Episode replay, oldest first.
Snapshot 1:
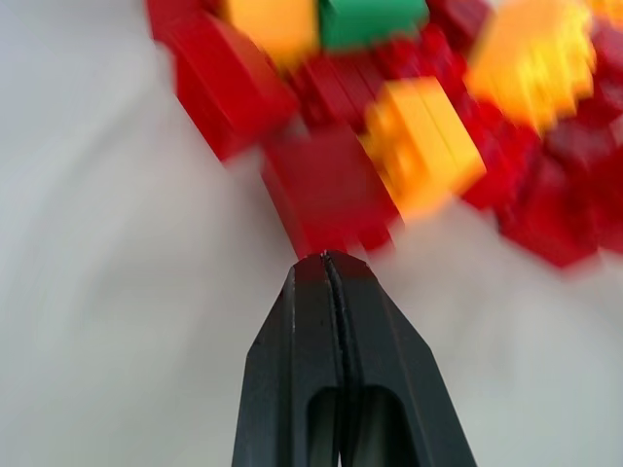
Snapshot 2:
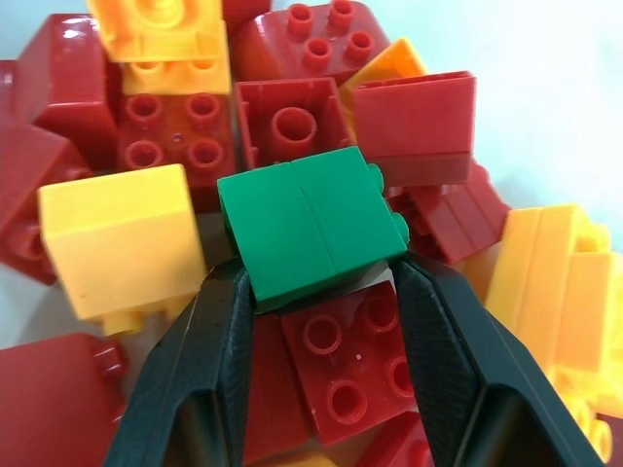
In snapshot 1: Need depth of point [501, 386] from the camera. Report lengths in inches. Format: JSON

{"result_in": 5.0}

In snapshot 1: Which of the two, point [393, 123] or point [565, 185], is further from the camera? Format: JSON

{"result": "point [565, 185]"}

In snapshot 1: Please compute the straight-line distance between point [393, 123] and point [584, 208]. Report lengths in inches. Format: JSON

{"result_in": 3.3}

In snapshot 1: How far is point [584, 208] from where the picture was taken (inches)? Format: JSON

{"result_in": 5.7}

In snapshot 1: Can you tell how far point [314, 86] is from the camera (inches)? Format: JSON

{"result_in": 5.6}

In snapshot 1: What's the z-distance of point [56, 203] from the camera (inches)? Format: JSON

{"result_in": 5.0}

